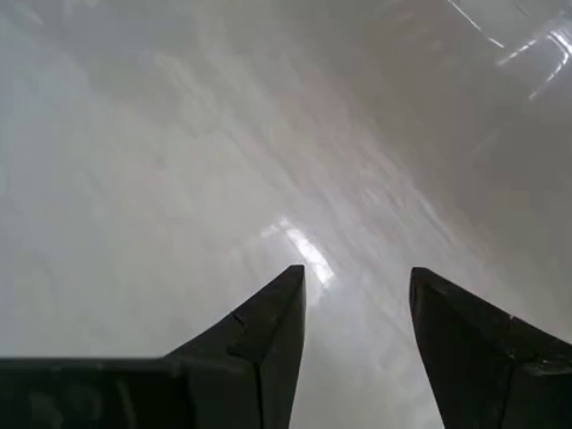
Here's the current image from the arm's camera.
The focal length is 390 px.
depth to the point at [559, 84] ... 10.9 in.
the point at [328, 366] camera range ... 7.5 in.
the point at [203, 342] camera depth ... 2.6 in.
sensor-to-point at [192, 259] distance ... 7.9 in.
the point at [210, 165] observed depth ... 8.7 in.
